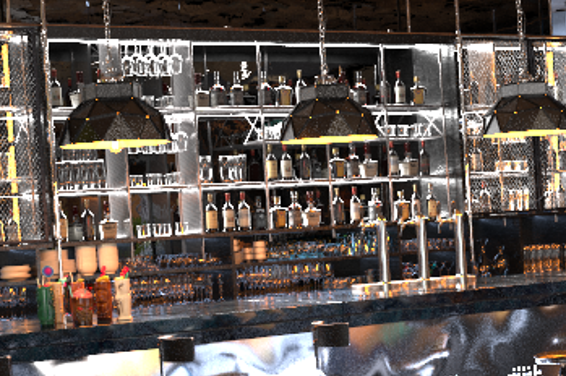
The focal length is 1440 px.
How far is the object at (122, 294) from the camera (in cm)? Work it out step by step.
Opposite edges: (122, 268), (124, 321)
Actual size ≈ 27.1 cm
Size in the image = √((124 - 122)² + (321 - 268)²) = 53 px
Distance from the camera = focal length × actual size / size in the image = 1440 × 27.1 / 53 = 736.3 cm
